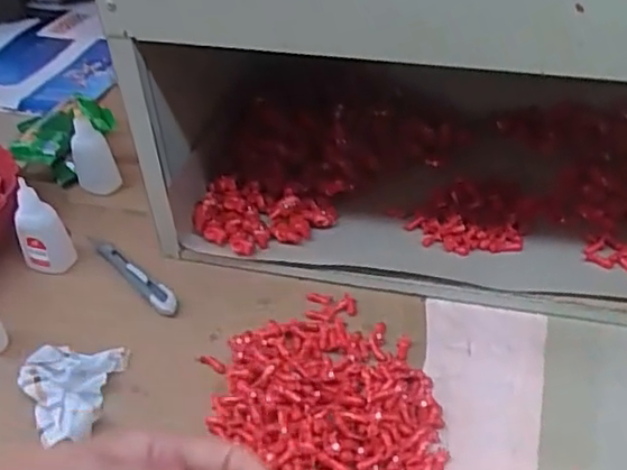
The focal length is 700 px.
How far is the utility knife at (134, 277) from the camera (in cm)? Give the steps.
Edge pixels: (97, 240), (176, 313)
Physical size across the view ≈ 9.3 cm
Apparent size = √((176 − 97)² + (313 − 240)²) = 108 px
Distance from the camera = focal length × physical size / apparent size = 700 × 9.3 / 108 = 60.3 cm
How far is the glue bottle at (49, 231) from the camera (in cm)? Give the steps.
Edge pixels: (19, 177), (59, 274)
Physical size across the view ≈ 9.1 cm
Apparent size = √((59 − 19)² + (274 − 177)²) = 105 px
Distance from the camera = focal length × physical size / apparent size = 700 × 9.1 / 105 = 60.7 cm
